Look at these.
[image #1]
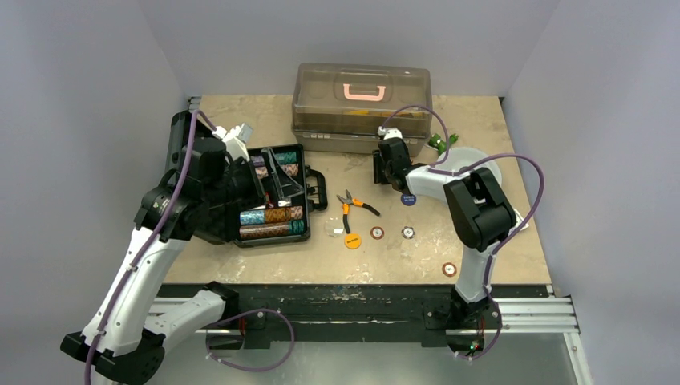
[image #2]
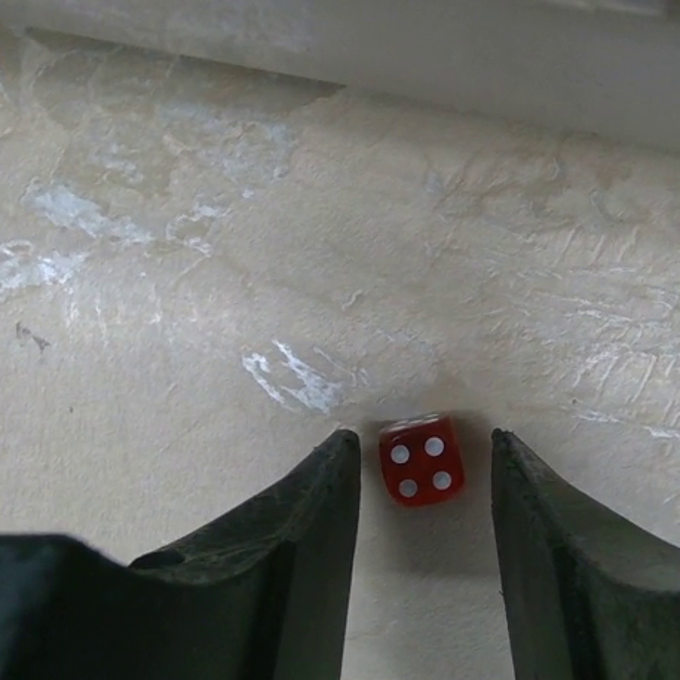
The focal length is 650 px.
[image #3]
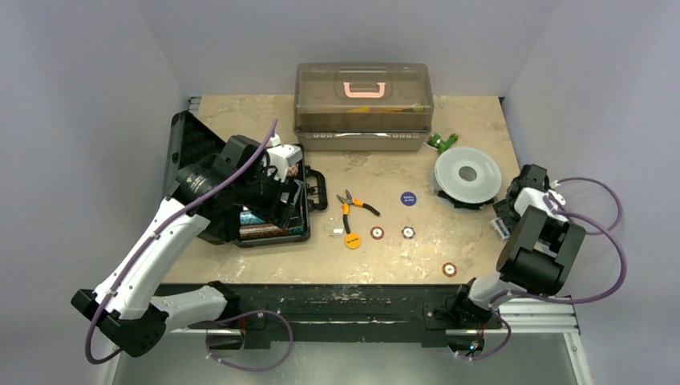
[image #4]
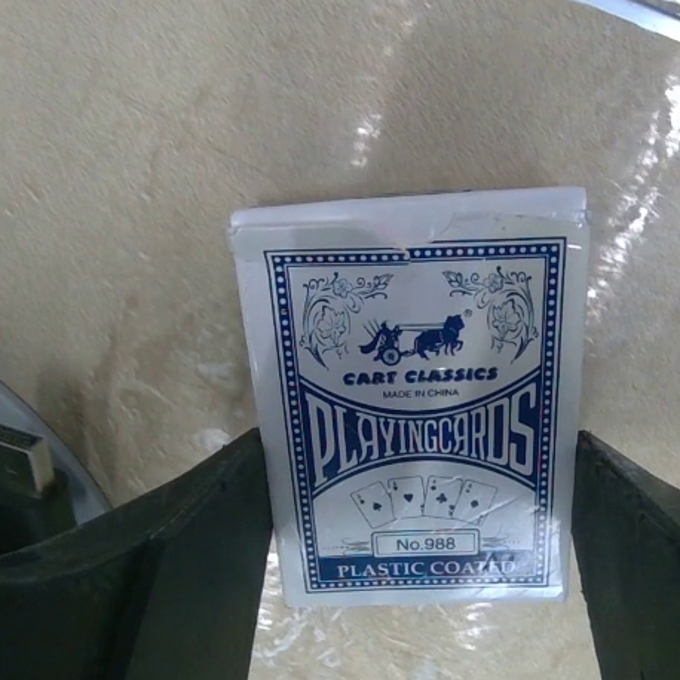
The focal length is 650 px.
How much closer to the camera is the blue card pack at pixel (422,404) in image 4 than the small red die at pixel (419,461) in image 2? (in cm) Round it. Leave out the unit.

2

